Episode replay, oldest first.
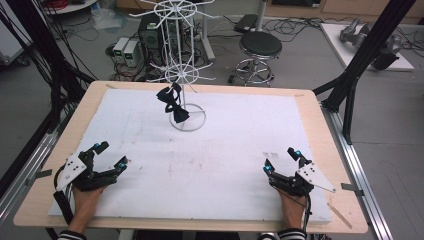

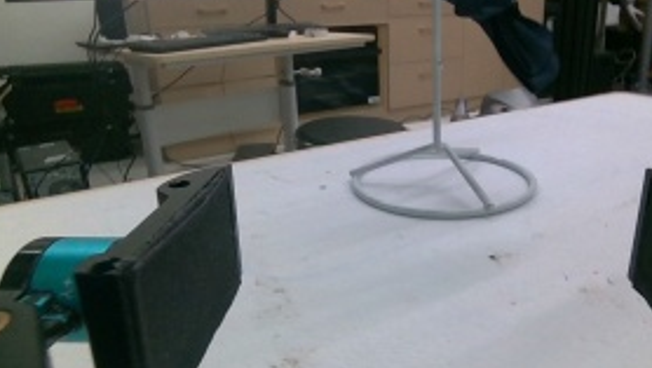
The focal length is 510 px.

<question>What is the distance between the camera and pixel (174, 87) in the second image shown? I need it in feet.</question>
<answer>8.4ft</answer>
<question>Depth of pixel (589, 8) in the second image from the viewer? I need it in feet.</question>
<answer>4.6ft</answer>
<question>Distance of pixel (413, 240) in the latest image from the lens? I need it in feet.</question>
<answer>1.0ft</answer>
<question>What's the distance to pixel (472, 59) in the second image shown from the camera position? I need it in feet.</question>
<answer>10.5ft</answer>
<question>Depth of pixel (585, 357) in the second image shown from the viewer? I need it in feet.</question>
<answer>0.6ft</answer>
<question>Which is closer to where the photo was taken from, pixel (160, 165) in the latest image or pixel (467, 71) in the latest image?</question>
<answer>Pixel (160, 165) in the latest image</answer>
